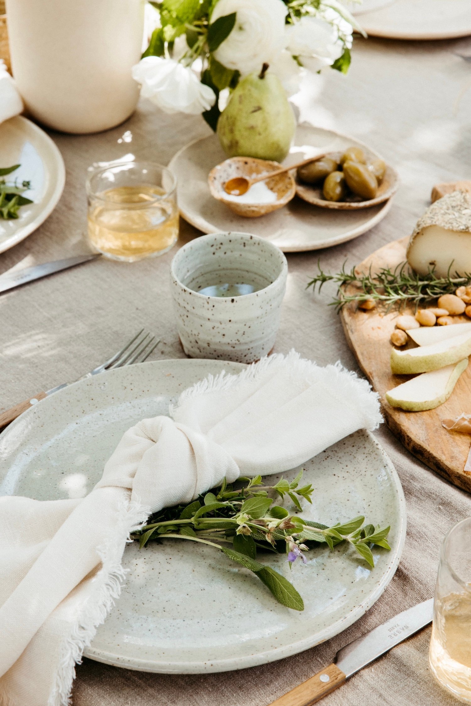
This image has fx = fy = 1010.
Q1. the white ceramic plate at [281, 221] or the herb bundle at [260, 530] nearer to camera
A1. The herb bundle is nearer.

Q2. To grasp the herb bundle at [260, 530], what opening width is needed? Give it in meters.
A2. About 0.061 m across.

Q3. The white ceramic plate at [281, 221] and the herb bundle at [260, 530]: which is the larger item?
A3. Larger one: the white ceramic plate.

